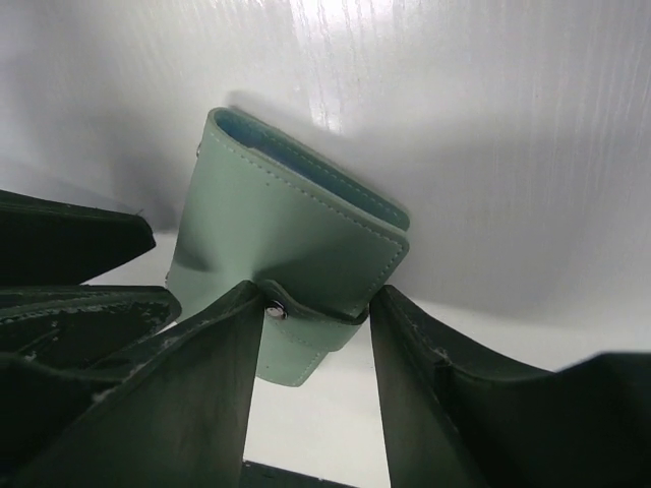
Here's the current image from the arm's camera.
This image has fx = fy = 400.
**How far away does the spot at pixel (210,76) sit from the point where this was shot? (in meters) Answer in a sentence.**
From the viewpoint of this photo, the spot at pixel (210,76) is 0.134 m away.

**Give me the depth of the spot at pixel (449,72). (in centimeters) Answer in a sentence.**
From the lens, the spot at pixel (449,72) is about 11.1 cm away.

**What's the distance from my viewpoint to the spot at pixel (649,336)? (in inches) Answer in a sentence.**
The spot at pixel (649,336) appears at a camera distance of 5.2 in.

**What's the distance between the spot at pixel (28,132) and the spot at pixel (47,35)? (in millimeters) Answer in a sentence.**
Taking depth into account, the spot at pixel (28,132) and the spot at pixel (47,35) are 49 mm apart.

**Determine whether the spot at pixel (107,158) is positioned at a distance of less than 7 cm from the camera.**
No.

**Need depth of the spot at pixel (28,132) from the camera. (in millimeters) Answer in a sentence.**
The estimated depth of the spot at pixel (28,132) from the camera is 174 mm.

